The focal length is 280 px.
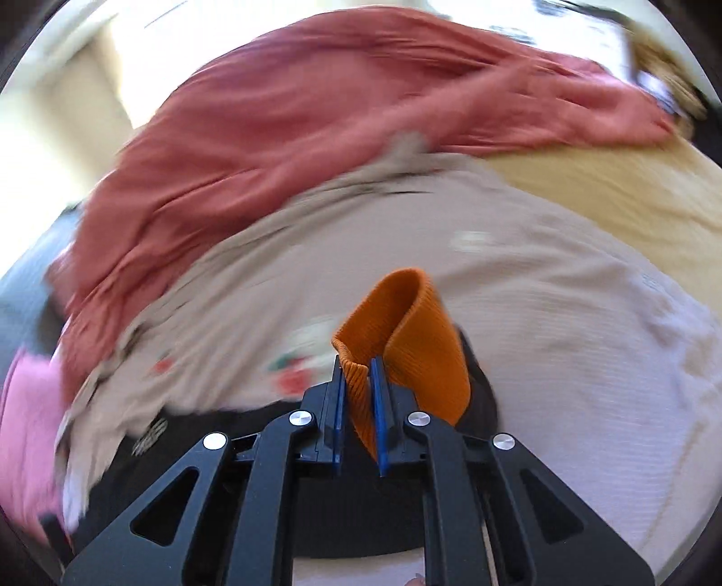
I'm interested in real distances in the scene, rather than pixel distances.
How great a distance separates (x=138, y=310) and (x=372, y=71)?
762 mm

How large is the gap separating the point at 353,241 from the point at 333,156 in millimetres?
183

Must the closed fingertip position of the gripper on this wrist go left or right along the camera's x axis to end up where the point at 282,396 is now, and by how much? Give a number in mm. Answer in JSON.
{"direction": "left", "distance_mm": 73}

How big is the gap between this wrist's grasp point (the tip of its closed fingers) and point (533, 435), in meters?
0.13

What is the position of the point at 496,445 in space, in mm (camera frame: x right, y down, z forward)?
(37, 40, 60)

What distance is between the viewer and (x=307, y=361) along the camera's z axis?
0.841 feet

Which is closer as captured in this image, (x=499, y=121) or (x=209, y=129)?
(x=499, y=121)

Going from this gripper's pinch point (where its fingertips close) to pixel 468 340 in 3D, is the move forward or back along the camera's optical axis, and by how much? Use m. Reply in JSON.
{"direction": "forward", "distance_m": 0.077}

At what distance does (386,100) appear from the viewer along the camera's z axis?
423mm

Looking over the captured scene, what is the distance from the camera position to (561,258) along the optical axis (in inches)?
8.18

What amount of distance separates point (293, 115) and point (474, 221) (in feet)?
1.42

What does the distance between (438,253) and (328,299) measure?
128mm

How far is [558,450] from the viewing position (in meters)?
0.13

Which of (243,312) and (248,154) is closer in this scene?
(243,312)

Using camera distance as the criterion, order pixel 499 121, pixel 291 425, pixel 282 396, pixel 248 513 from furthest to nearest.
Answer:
pixel 499 121
pixel 282 396
pixel 291 425
pixel 248 513

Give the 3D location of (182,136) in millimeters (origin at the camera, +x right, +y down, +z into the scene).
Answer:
(-365, -332, 417)

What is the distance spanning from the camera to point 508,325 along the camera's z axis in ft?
0.66

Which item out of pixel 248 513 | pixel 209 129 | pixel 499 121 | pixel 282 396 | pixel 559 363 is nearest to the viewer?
pixel 248 513

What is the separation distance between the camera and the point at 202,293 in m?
0.43

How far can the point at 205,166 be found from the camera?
46.4 centimetres

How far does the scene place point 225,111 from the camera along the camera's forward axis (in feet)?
1.40

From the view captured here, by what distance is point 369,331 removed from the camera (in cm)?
13.6

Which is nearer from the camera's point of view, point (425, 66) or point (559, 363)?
point (559, 363)

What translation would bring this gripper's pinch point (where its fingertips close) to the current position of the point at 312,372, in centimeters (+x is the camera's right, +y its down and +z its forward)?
(-4.3, 3.3, 11.7)

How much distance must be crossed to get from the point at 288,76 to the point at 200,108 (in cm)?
20.1

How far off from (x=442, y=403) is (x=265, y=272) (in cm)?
33.8

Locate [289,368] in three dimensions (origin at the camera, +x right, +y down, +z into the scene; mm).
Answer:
(-68, 71, 261)
